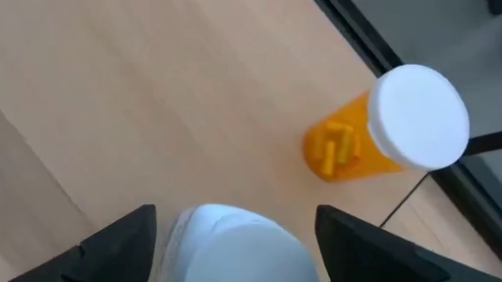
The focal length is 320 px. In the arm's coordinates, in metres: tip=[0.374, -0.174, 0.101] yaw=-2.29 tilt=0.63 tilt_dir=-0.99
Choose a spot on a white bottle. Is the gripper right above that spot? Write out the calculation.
White bottle: pixel (237, 268)
Where the gripper would land: (240, 215)
Offset right in the image: about -0.007 m
Offset up in the image: about -0.015 m
Image right, in the arm's axes = (cos(yaw), sin(yaw)) = (cos(-2.29), sin(-2.29)) = (-0.659, -0.752)
Image up, in the arm's axes = (-sin(yaw), cos(yaw)) = (0.752, -0.659)
Move = offset right * image right + offset up * image up = -0.007 * (-0.659, -0.752) + (-0.015) * (0.752, -0.659) = (-0.007, 0.015) m
New position = tip + move = (0.374, -0.174) + (-0.007, 0.015) = (0.367, -0.159) m
Length of the move = sqrt((-0.007)^2 + 0.015^2) = 0.017 m
Lined up (within 0.02 m)? 0.017 < 0.02, so yes
